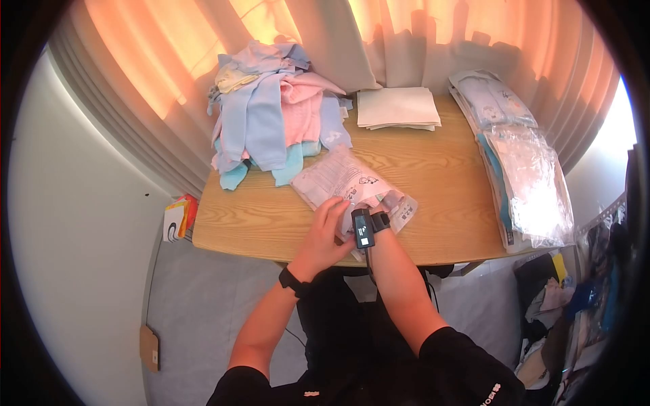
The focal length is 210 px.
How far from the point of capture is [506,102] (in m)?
0.43

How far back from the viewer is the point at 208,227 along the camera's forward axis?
1.858 feet

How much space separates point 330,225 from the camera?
0.38 meters

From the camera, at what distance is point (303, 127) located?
22.42 inches

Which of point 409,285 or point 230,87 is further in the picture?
point 230,87

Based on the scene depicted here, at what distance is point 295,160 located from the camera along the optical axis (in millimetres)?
588

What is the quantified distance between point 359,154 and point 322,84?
242 mm

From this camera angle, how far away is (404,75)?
610 mm

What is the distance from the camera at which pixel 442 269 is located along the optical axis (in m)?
0.59

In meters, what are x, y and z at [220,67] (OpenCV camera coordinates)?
(-0.409, -0.489, 0.598)

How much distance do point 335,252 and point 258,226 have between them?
24.6cm

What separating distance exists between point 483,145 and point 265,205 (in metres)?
0.63

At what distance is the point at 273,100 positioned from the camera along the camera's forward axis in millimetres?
474

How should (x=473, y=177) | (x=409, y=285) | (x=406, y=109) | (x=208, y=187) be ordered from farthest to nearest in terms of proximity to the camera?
(x=208, y=187), (x=406, y=109), (x=473, y=177), (x=409, y=285)

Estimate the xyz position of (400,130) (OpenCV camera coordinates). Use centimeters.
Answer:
(22.3, -20.3, 59.4)

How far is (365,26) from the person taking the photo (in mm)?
447

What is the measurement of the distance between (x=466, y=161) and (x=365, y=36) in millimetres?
468

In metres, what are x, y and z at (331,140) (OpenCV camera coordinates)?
(0.009, -0.166, 0.607)

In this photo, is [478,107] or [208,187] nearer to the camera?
[478,107]

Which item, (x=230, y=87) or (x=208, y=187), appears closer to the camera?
(x=230, y=87)

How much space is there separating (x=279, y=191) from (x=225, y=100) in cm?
31.5

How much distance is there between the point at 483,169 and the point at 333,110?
0.48 meters

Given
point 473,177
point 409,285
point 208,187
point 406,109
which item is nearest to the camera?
point 409,285
